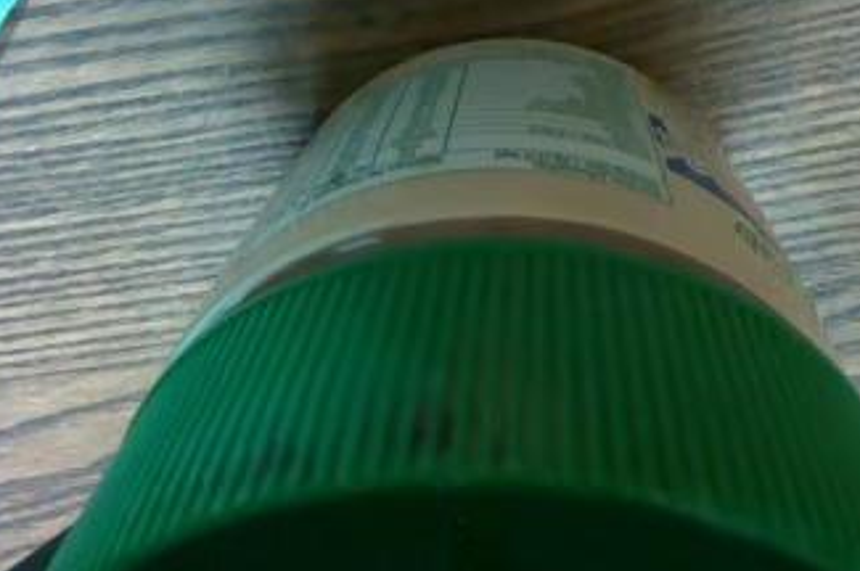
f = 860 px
The way the green-lidded jar near (498, 175) must go, vertically in the frame, to land at the ribbed lid near (498, 440) is down.
the depth move for the ribbed lid near (498, 440) to reach the green-lidded jar near (498, 175), relative to the camera, is farther
